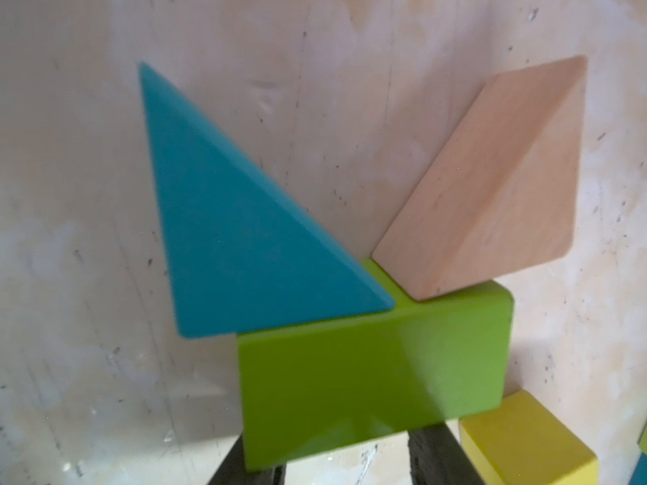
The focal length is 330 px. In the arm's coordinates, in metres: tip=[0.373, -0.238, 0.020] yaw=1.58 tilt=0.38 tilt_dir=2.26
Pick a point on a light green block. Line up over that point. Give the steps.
Light green block: pixel (349, 381)
Going straight down, the gripper lands at: (333, 396)
Offset right in the image ≈ -0.005 m, after correcting for the viewing angle (in raw pixels, the point is right of the landing spot)
Offset up in the image ≈ 0.028 m
Image right, in the arm's axes = (cos(yaw), sin(yaw)) = (cos(1.58), sin(1.58)) = (-0.009, 1.000)
Image up, in the arm's axes = (-sin(yaw), cos(yaw)) = (-1.000, -0.009)
Move = offset right × image right + offset up × image up = -0.005 × (-0.009, 1.000) + 0.028 × (-1.000, -0.009) = (-0.028, -0.005) m
Goal = tip + move = (0.373, -0.238) + (-0.028, -0.005) = (0.345, -0.243) m
Length of the move = √((-0.028)² + (-0.005)²) = 0.028 m
Lined up already (within 0.02 m)? 0.028 ≥ 0.02, so no
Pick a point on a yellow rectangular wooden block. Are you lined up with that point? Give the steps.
Yellow rectangular wooden block: pixel (535, 464)
Going straight down, the gripper lands at: (333, 396)
Offset right in the image ≈ 0.058 m
Offset up in the image ≈ -0.019 m
Image right, in the arm's axes = (cos(yaw), sin(yaw)) = (cos(1.58), sin(1.58)) = (-0.009, 1.000)
Image up, in the arm's axes = (-sin(yaw), cos(yaw)) = (-1.000, -0.009)
Move = offset right × image right + offset up × image up = 0.058 × (-0.009, 1.000) + (-0.019) × (-1.000, -0.009) = (0.018, 0.058) m
Goal = tip + move = (0.373, -0.238) + (0.018, 0.058) = (0.391, -0.180) m
Length of the move = √(0.018² + 0.058²) = 0.061 m
Lined up (within 0.02 m)? 0.061 ≥ 0.02, so no
